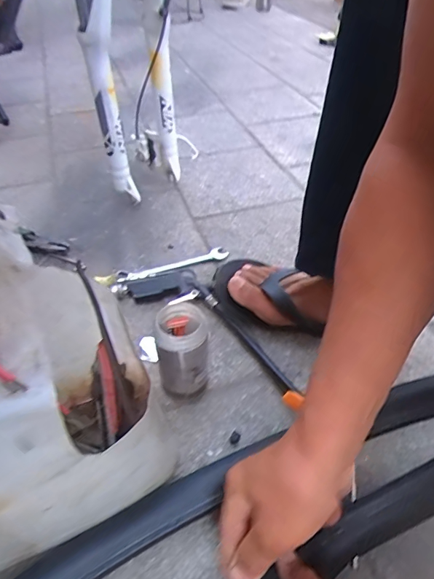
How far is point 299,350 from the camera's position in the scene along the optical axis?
552 millimetres

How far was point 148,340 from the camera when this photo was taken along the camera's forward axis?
0.564 metres

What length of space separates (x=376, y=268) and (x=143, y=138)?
2.685 ft

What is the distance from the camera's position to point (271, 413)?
48.8 centimetres

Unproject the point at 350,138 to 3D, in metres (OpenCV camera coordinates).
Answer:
(0.156, -0.176, 0.478)

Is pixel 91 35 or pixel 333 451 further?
pixel 91 35

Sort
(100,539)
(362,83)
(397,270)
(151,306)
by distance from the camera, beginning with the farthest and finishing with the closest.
1. (151,306)
2. (362,83)
3. (100,539)
4. (397,270)

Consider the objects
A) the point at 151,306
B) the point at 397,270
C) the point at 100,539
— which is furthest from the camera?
the point at 151,306

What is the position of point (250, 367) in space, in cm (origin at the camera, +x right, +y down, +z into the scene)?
(4.4, 10.3, 53.7)

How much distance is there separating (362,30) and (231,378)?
1.367 feet

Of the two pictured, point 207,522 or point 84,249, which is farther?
point 84,249

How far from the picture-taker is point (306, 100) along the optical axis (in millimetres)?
1356

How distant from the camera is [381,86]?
456 mm

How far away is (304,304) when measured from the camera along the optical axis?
0.530 meters

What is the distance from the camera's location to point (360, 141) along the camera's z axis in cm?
48.1

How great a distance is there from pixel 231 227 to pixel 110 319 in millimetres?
396

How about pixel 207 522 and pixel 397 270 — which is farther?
pixel 207 522

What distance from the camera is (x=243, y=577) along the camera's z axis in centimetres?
33.3

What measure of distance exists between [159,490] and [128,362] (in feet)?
0.493

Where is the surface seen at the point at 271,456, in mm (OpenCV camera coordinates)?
(42, 131, 321)

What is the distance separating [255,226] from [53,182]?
600 millimetres

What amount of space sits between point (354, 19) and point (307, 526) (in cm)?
47.0

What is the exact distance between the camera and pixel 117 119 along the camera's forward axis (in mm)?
824
